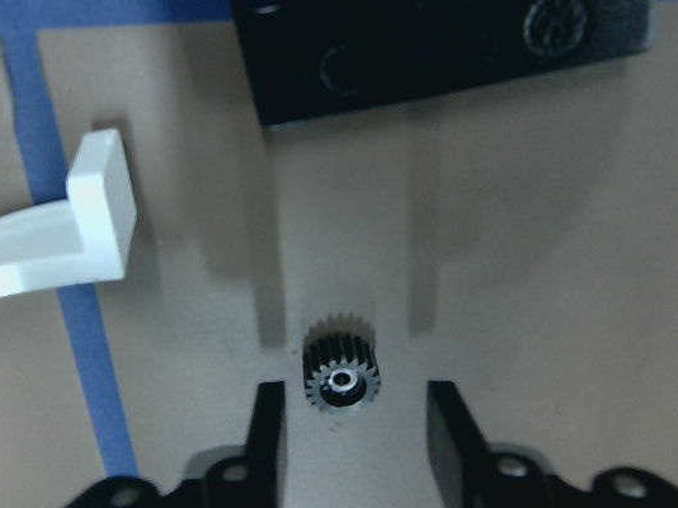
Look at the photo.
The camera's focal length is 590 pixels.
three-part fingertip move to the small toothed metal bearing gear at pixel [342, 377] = Left by 4 millimeters, then up by 8 millimeters, then forward by 7 millimeters
